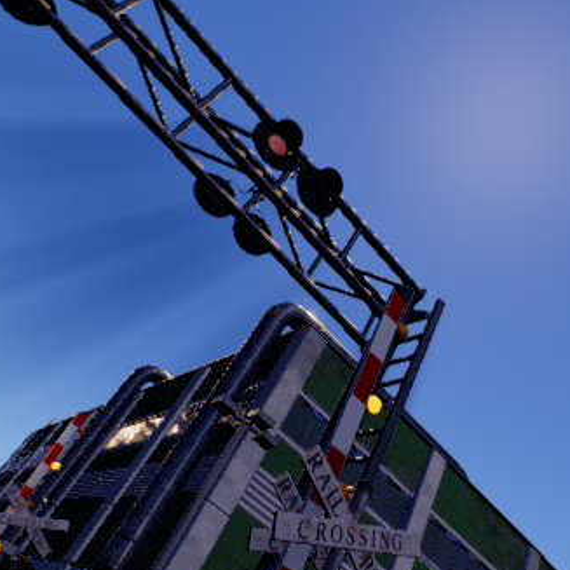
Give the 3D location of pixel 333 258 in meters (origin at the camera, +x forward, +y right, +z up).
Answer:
(7.91, 0.72, 0.34)

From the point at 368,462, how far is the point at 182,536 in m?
11.0

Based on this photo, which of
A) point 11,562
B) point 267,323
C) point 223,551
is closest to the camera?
point 11,562

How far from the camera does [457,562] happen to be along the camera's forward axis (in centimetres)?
2257

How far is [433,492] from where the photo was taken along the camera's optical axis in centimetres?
2246

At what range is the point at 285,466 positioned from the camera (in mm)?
18984

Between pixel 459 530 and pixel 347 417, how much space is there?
67.5 ft

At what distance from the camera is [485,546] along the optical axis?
2368 cm

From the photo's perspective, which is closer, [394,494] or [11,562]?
[11,562]

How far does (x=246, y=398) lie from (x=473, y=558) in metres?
12.5

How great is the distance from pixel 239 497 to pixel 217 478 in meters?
0.95

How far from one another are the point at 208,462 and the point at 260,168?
13482 mm

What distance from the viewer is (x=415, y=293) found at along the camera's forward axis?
8.86 metres

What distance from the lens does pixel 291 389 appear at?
782 inches

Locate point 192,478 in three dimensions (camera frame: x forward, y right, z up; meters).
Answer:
(19.32, -3.10, -6.76)

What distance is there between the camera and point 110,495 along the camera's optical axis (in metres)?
23.5

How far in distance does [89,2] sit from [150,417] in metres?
24.4

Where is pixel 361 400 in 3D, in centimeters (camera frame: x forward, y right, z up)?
(621, 89, -133)

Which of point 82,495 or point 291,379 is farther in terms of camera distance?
point 82,495

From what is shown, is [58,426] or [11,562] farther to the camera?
[58,426]

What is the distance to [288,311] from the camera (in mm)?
22031

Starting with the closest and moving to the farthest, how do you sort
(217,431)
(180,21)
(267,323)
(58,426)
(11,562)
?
1. (180,21)
2. (11,562)
3. (217,431)
4. (267,323)
5. (58,426)

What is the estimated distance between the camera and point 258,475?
18304mm
